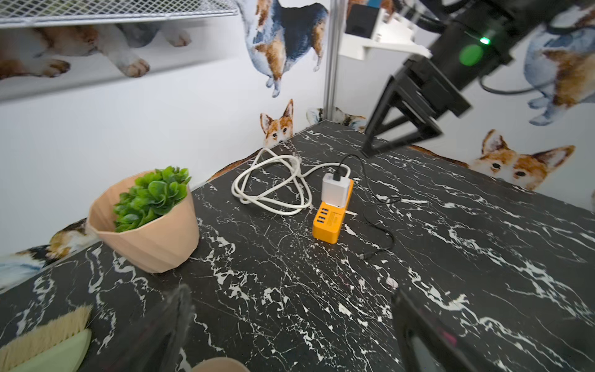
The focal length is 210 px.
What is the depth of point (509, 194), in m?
0.48
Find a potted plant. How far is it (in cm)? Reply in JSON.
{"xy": [141, 216], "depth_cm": 28.8}
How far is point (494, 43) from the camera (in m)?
0.17
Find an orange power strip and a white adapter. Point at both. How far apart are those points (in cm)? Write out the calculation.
Orange power strip: at (329, 217), depth ≈ 40.2 cm
White adapter: at (335, 189), depth ≈ 40.3 cm
Difference in the image plane ≈ 5.3 cm
Depth difference = 40.3 − 40.2 = 0.1 cm
Distance = √(difference in the image plane² + depth difference²) = √(5.3² + 0.1²) = 5.3 cm
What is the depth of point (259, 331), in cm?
29.0
